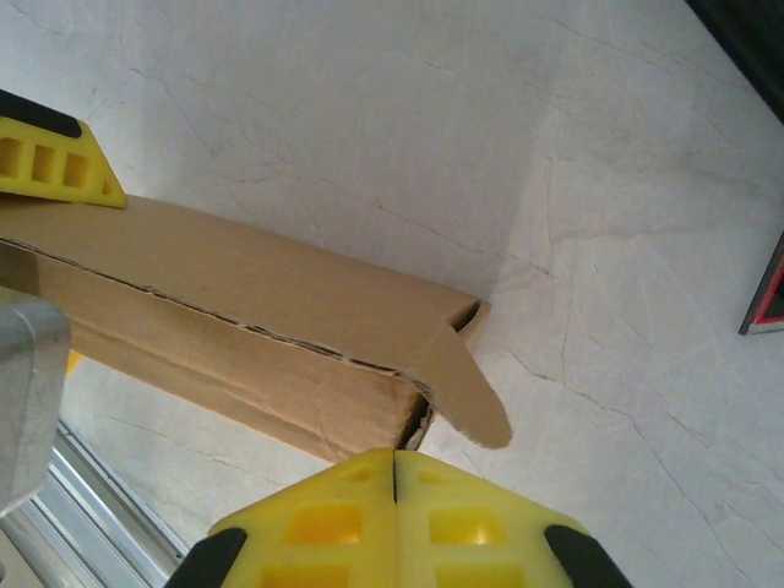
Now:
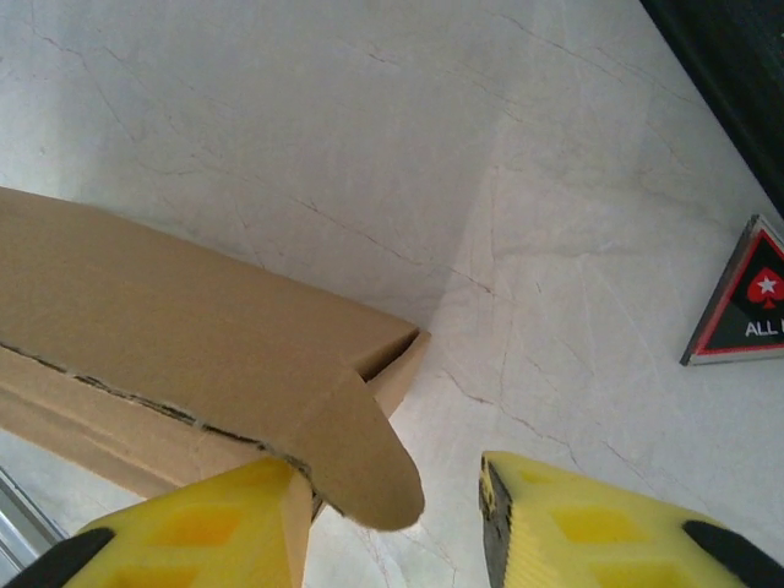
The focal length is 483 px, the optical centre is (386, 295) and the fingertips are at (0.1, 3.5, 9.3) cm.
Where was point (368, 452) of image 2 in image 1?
[468, 385]
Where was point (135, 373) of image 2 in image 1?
[286, 324]
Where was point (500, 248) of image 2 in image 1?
[556, 233]
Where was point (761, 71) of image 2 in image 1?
out of view
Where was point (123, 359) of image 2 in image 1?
[273, 315]
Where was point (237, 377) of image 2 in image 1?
[362, 327]
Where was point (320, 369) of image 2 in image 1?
[422, 322]
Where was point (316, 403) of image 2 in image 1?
[427, 346]
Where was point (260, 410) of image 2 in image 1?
[388, 350]
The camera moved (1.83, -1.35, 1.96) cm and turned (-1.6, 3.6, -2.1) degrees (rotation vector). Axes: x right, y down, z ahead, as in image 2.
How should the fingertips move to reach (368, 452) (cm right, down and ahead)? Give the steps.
Match in image 1: (468, 385)
Lens distortion: small
With the camera's turn undone = (468, 385) rotated by (1.6, -3.6, 2.1) degrees = (434, 373)
Parallax in y = 373 − 452 = -79 px
Pixels from centre = 373 − 295 = 78 px
Depth = (focal length × move down − pixels from centre × move ahead) / parallax = (483 × (-1.35) − 78 × 1.96) / (-79) = (-652.05 − 152.88) / (-79) = -804.93 / (-79) = 10.2 cm
Right of the camera = (x − centre x) × depth / focal length = (368 − 386) × 10.2 / 483 = -0.4 cm
Down from the camera = (y − centre y) × depth / focal length = (452 − 295) × 10.2 / 483 = 3.3 cm
From the fingertips = (right, down, depth) − fingertips = (-0.4, 3.3, 10.2) − (0.1, 3.5, 9.3) = (-0.5, -0.2, 0.9) cm
Between the fingers? maybe
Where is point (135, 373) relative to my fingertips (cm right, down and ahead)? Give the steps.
Match in image 1: (286, 324)
Lens distortion: small
With the camera's turn undone = (286, 324) rotated by (1.6, -3.6, 2.1) degrees = (253, 307)
Parallax in x = 253 − 135 = 118 px
Pixels from centre = 253 − 386 = -133 px
Depth = (focal length × move right − pixels from centre × move ahead) / parallax = (483 × 1.83 − (-133) × 1.96) / 118 = (883.89 − (-260.68)) / 118 = 1144.57 / 118 = 9.7 cm
Right of the camera = (x − centre x) × depth / focal length = (135 − 386) × 9.7 / 483 = -5.0 cm
Down from the camera = (y − centre y) × depth / focal length = (373 − 295) × 9.7 / 483 = 1.6 cm
From the fingertips = (right, down, depth) − fingertips = (-5.0, 1.6, 9.7) − (0.1, 3.5, 9.3) = (-5.1, -1.9, 0.4) cm
Between the fingers? no
